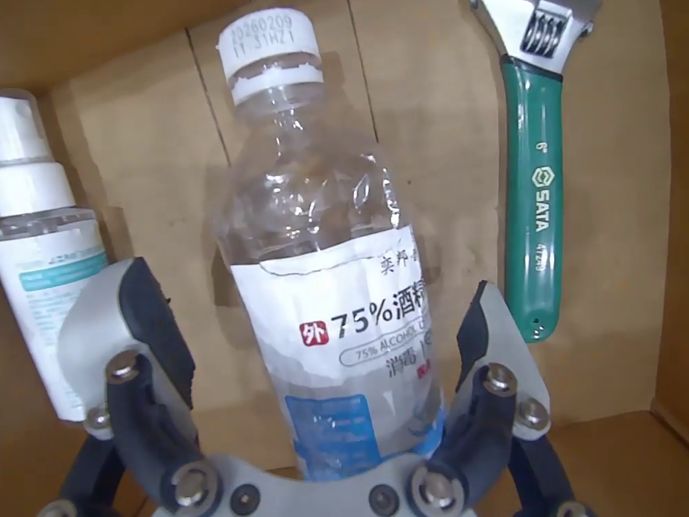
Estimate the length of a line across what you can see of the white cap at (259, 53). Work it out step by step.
Real span ≈ 2.8 cm
Endpoints: (222, 63), (315, 40)
Span in the image = √((315 - 222)² + (63 - 40)²) = 96 px
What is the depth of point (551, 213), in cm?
12.4
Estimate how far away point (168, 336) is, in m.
0.10
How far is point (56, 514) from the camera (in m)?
0.06
